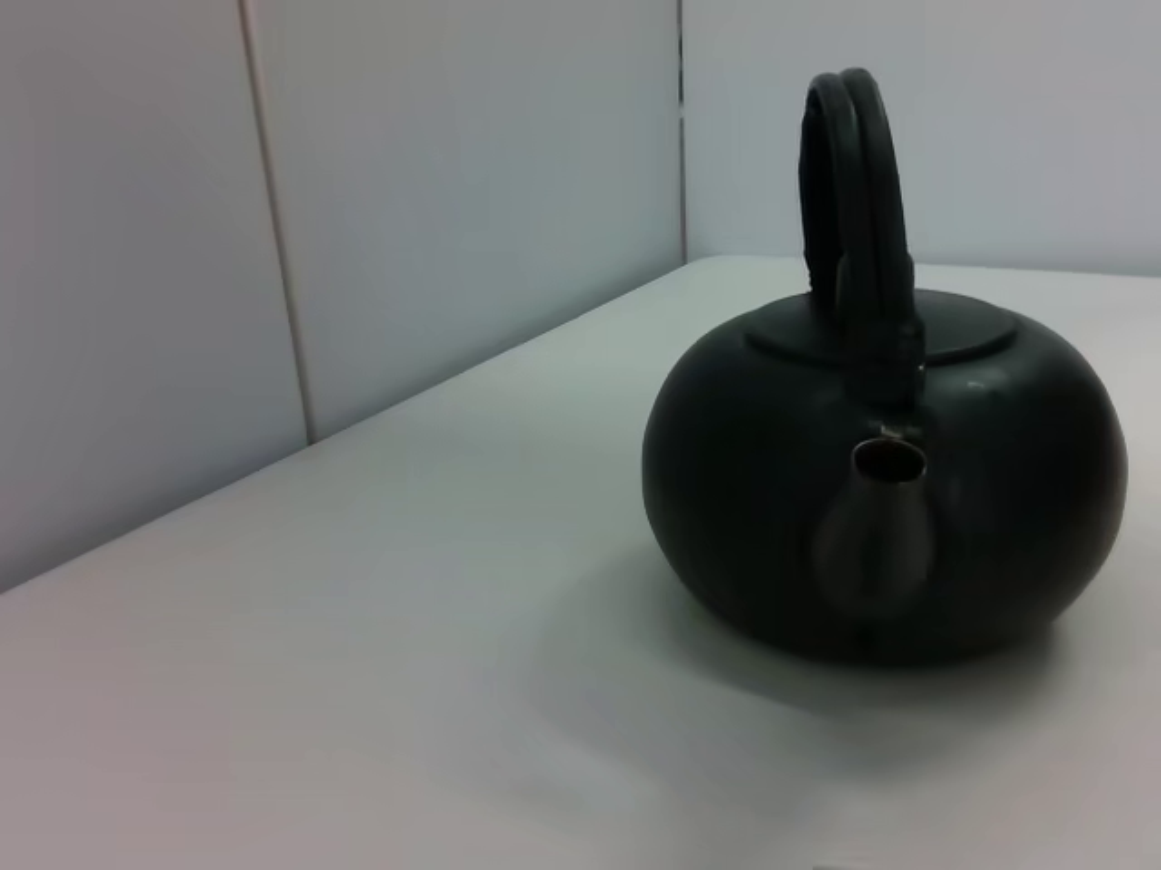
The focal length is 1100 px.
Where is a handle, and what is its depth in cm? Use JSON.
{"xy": [853, 202], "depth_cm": 26.7}
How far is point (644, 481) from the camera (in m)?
0.330
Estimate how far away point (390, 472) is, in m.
0.470
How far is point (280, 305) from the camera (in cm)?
48.3
